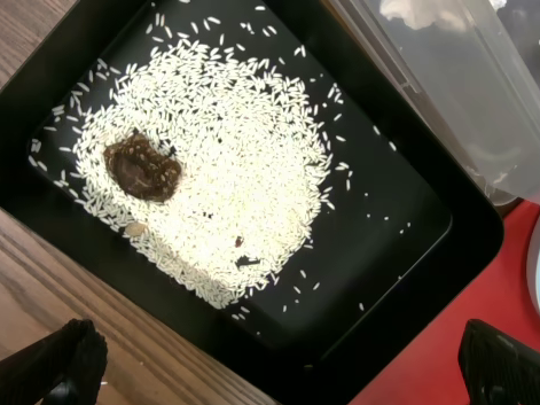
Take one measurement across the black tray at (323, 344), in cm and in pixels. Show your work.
True size: about 26.7 cm
Opposite edges: (62, 21), (421, 330)
Size in the image = sqrt((421 - 62)^2 + (330 - 21)^2) = 474 px
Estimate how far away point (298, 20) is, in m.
0.213
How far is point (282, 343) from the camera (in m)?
0.277
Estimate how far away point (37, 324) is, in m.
0.245
